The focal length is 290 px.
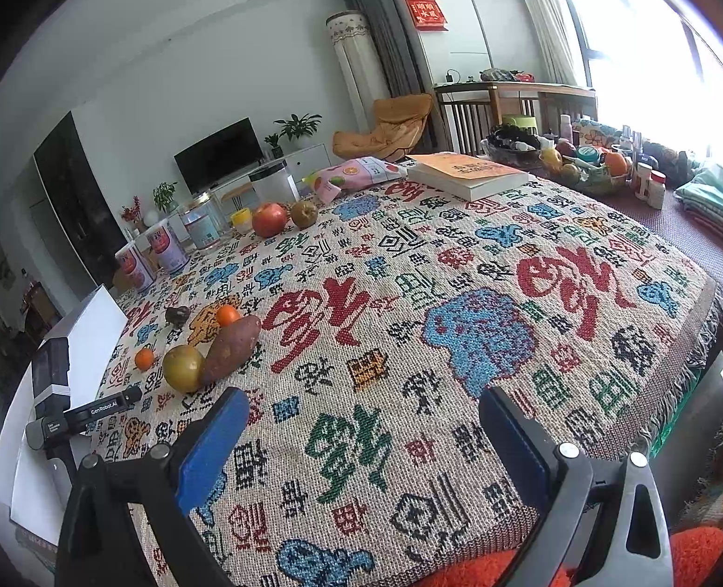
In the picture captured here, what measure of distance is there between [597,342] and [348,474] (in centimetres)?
21.5

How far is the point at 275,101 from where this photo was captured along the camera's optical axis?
2.36 meters

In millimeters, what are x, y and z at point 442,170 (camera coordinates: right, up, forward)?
(139, 214, 451)

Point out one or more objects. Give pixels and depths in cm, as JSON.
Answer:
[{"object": "book", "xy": [467, 174], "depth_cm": 42.2}, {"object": "pink bag", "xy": [352, 172], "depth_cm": 56.1}]

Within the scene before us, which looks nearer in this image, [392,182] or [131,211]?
[392,182]

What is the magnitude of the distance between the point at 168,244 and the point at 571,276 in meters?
0.72

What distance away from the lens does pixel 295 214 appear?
488 mm

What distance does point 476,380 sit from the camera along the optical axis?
0.619 feet

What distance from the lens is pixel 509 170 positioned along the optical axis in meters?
0.43

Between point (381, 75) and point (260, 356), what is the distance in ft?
9.62

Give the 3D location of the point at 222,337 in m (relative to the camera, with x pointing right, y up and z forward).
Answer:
(-0.139, -0.042, 0.260)

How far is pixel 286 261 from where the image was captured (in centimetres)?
41.7

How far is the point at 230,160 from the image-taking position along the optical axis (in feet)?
8.24

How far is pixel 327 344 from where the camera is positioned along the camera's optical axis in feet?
0.85

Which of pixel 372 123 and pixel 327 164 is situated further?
pixel 327 164

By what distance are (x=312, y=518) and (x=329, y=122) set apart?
3165mm

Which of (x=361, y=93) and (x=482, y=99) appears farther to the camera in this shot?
(x=361, y=93)

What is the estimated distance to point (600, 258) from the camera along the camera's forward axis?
0.784 ft
